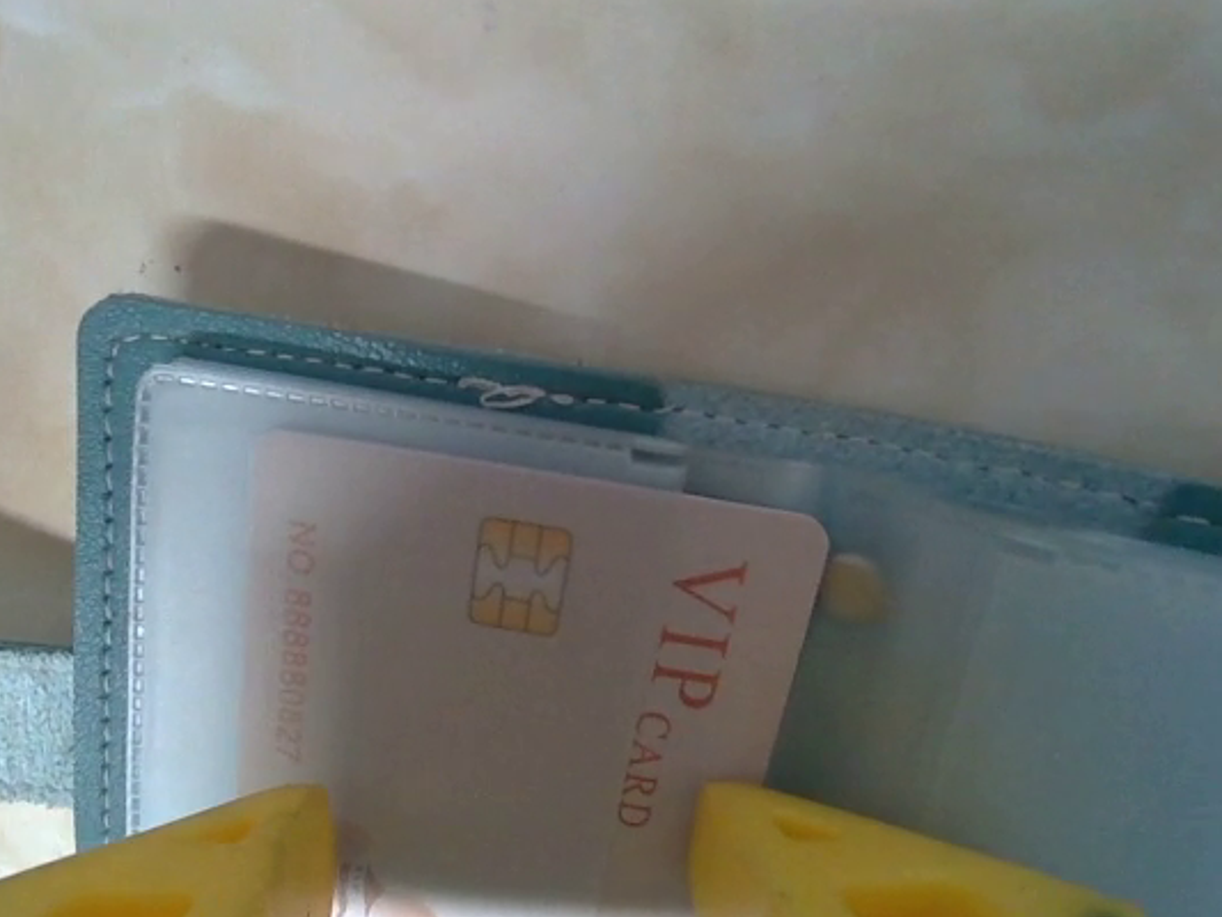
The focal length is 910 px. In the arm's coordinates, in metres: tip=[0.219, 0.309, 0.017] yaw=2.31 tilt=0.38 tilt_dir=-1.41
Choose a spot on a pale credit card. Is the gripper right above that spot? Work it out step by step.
Pale credit card: pixel (514, 661)
Going straight down, the gripper lands at: (517, 827)
Error right in the picture ≈ 0.000 m
Error up in the picture ≈ 0.019 m
Picture right, in the arm's axes = (cos(yaw), sin(yaw)) = (cos(2.31), sin(2.31)) = (-0.674, 0.739)
Picture up, in the arm's axes = (-sin(yaw), cos(yaw)) = (-0.739, -0.674)
Move = error right × picture right + error up × picture up = 0.000 × (-0.674, 0.739) + 0.019 × (-0.739, -0.674) = (-0.014, -0.013) m
Target = tip + move = (0.219, 0.309) + (-0.014, -0.013) = (0.205, 0.296) m
Length of the move = √((-0.014)² + (-0.013)²) = 0.019 m
Lined up (within 0.02 m)? 0.019 < 0.02, so yes
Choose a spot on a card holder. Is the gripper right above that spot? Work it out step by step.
Card holder: pixel (1023, 684)
Going straight down, the gripper lands at: (517, 827)
Error right in the picture ≈ 0.046 m
Error up in the picture ≈ 0.021 m
Picture right, in the arm's axes = (cos(yaw), sin(yaw)) = (cos(2.31), sin(2.31)) = (-0.674, 0.739)
Picture up, in the arm's axes = (-sin(yaw), cos(yaw)) = (-0.739, -0.674)
Move = error right × picture right + error up × picture up = 0.046 × (-0.674, 0.739) + 0.021 × (-0.739, -0.674) = (-0.047, 0.020) m
Target = tip + move = (0.219, 0.309) + (-0.047, 0.020) = (0.172, 0.329) m
Length of the move = √((-0.047)² + 0.020²) = 0.051 m
Lined up (within 0.02 m)? 0.051 ≥ 0.02, so no
